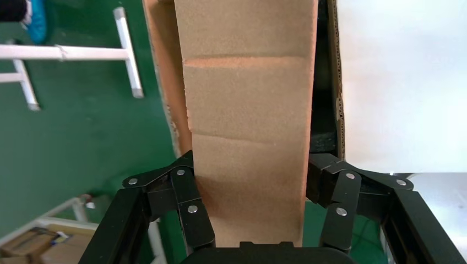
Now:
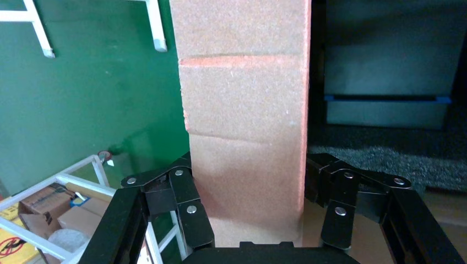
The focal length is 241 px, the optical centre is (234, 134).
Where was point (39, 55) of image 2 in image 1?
[26, 109]
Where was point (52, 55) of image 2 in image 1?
[37, 109]
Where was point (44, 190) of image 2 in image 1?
[25, 234]
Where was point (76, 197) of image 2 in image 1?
[58, 236]
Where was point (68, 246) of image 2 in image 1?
out of view
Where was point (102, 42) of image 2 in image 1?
[85, 94]
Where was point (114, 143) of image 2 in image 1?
[93, 187]
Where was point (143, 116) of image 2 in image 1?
[122, 155]
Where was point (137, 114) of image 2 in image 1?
[117, 154]
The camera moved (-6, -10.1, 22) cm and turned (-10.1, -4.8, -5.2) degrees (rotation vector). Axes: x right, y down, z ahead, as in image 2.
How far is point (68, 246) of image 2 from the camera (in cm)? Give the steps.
Match in image 1: out of view, so can't triangulate
Depth by eye ≈ 100.8 cm
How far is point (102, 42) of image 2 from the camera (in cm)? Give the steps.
Match in image 1: (85, 94)
Lens distortion: small
Without the rotation = (85, 94) rotated by (10.1, 4.8, 5.2) degrees = (111, 39)
Parallax in x = 111 − 102 = 9 px, too small to triangulate
Depth by eye ≈ 139.2 cm
